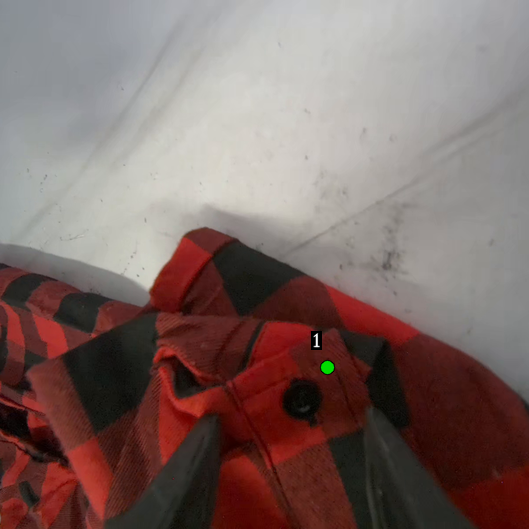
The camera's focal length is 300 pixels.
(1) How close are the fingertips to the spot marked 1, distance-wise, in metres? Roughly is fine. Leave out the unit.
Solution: 0.02
